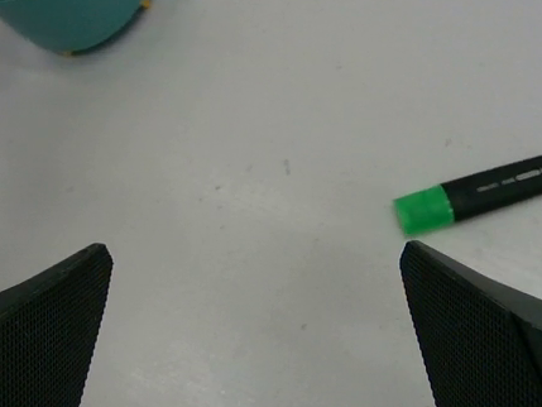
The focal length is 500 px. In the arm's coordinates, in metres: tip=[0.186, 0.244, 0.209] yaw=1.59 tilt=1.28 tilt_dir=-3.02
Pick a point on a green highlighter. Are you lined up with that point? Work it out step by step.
Green highlighter: at (450, 202)
Spot straight below the gripper: (350, 321)
Offset right in the image ~ 0.069 m
Offset up in the image ~ 0.069 m
Image right, in the arm's axes = (cos(yaw), sin(yaw)) = (cos(1.59), sin(1.59)) = (-0.019, 1.000)
Image up, in the arm's axes = (-sin(yaw), cos(yaw)) = (-1.000, -0.019)
Move = offset right * image right + offset up * image up = 0.069 * (-0.019, 1.000) + 0.069 * (-1.000, -0.019) = (-0.070, 0.068) m
Goal = tip + move = (0.186, 0.244) + (-0.070, 0.068) = (0.116, 0.312) m
Distance to move = sqrt((-0.070)**2 + 0.068**2) = 0.098 m
Lined up (within 0.02 m)? 0.098 >= 0.02, so no
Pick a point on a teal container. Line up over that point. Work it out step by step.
Teal container: at (66, 0)
Spot straight below the gripper: (350, 321)
Offset right in the image ~ -0.195 m
Offset up in the image ~ 0.242 m
Image right, in the arm's axes = (cos(yaw), sin(yaw)) = (cos(1.59), sin(1.59)) = (-0.019, 1.000)
Image up, in the arm's axes = (-sin(yaw), cos(yaw)) = (-1.000, -0.019)
Move = offset right * image right + offset up * image up = -0.195 * (-0.019, 1.000) + 0.242 * (-1.000, -0.019) = (-0.238, -0.200) m
Goal = tip + move = (0.186, 0.244) + (-0.238, -0.200) = (-0.052, 0.044) m
Distance to move = sqrt((-0.238)**2 + (-0.200)**2) = 0.311 m
Lined up already (within 0.02 m)? 0.311 >= 0.02, so no
